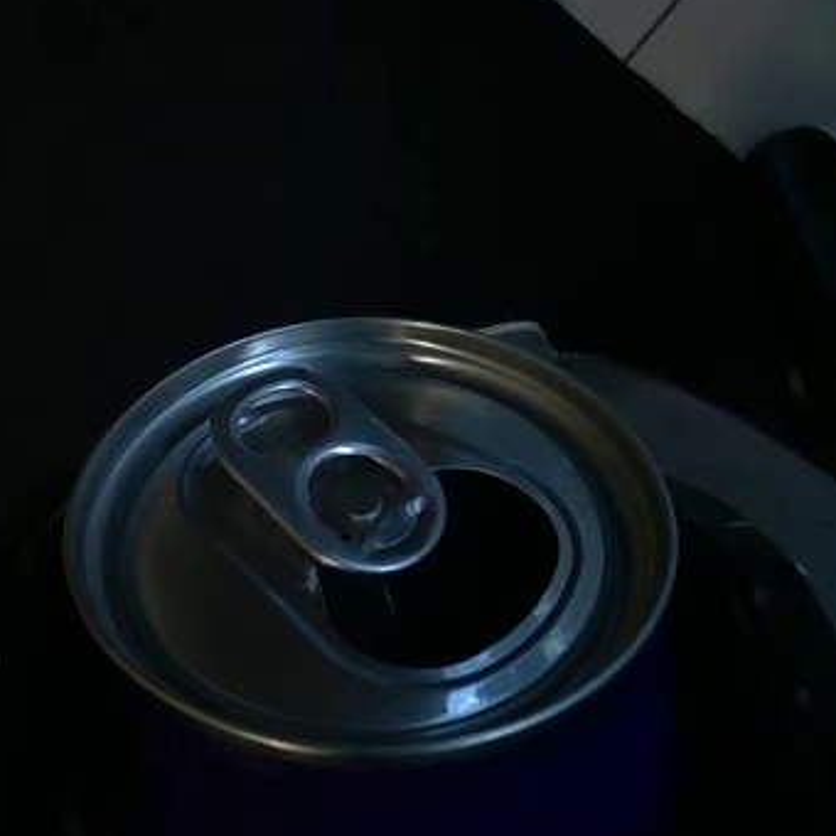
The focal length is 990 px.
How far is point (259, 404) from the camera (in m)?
0.09
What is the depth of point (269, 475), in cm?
7.9
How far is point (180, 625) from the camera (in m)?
0.07
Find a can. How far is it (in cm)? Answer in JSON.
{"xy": [372, 549], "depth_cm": 7.5}
